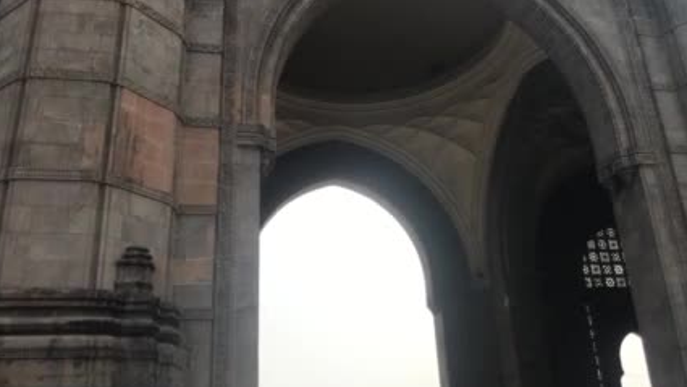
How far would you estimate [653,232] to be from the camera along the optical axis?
9898 mm

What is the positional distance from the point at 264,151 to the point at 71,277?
3277 millimetres

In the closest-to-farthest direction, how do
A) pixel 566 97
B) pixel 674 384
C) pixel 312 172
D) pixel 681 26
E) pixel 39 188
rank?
pixel 39 188, pixel 674 384, pixel 681 26, pixel 566 97, pixel 312 172

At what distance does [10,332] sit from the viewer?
636cm

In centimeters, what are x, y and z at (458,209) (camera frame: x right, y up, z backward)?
(348, -49, -1955)

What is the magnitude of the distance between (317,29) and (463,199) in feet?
21.6

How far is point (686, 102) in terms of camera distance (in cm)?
1088

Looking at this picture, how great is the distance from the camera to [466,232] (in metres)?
19.2

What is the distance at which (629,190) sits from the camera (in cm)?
1047

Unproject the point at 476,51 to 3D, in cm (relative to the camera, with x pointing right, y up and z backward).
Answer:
(375, 402, -1824)

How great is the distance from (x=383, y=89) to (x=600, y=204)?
8.09m

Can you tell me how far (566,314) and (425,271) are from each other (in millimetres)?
4464

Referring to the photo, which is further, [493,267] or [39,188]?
[493,267]

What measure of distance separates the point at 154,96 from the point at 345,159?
1283 cm

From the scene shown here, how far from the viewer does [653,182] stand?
404 inches

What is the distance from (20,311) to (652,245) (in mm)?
8593

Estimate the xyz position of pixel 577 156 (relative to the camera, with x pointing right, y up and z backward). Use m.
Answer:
(6.99, 1.11, -19.07)

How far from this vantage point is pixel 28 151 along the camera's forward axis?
7315 mm

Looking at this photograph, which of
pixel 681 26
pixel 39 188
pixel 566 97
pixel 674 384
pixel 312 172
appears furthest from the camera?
pixel 312 172

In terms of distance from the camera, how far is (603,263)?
2109 cm

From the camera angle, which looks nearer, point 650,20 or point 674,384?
point 674,384

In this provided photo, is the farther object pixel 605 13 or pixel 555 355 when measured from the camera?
pixel 555 355

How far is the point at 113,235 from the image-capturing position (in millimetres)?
7217
